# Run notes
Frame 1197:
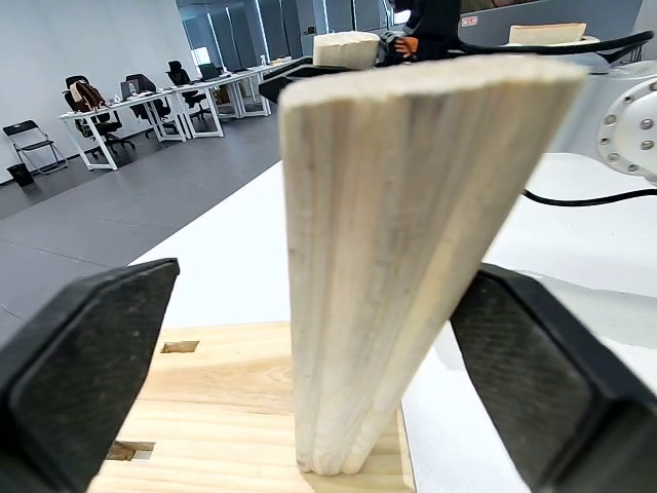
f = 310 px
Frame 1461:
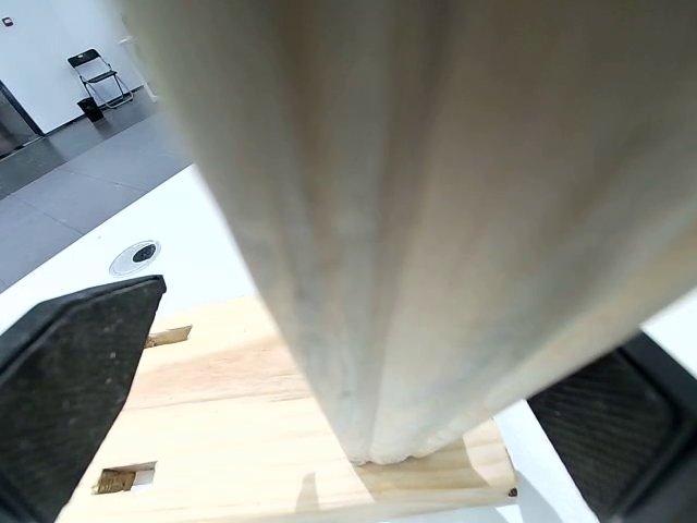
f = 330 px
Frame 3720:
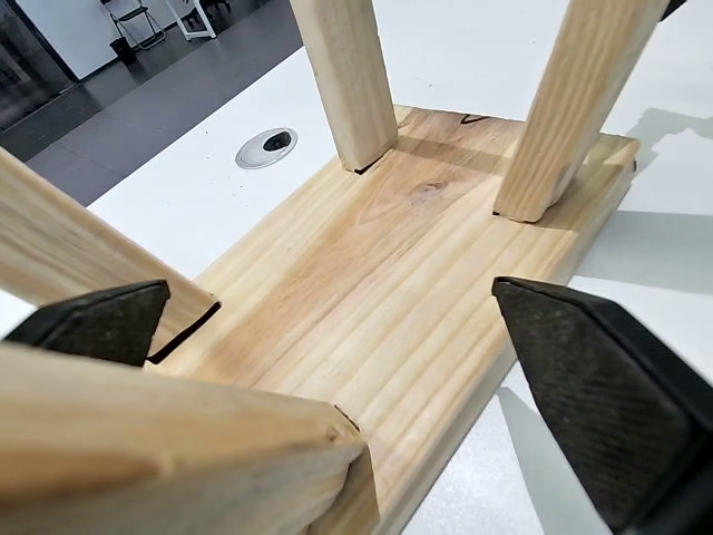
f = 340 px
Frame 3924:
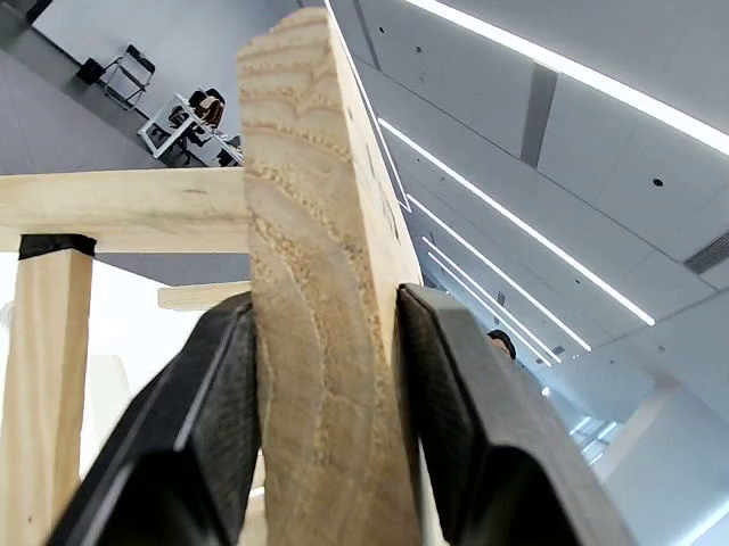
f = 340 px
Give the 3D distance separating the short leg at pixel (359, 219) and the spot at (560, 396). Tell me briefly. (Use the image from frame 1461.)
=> ~2.0 inches
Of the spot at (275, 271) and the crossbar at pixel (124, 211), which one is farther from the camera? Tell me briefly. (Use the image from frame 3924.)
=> The crossbar at pixel (124, 211) is farther.
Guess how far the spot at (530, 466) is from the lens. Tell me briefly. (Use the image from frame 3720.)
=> The depth is 4.5 inches.
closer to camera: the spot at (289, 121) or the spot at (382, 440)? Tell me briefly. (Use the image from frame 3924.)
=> It looks like the spot at (382, 440) is nearer.
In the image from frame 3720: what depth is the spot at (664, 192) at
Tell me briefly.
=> It's roughly 6.6 inches from the lens.
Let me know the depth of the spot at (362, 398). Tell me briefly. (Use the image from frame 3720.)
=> The camera is 5.2 inches from the spot at (362, 398).
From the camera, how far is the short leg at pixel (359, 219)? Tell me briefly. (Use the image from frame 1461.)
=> Roughly 2.2 inches from the viewpoint.
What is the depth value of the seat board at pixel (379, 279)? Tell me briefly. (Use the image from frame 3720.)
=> Looks like 6.6 inches.
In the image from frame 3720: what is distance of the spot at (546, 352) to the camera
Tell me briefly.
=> Around 2.9 inches.
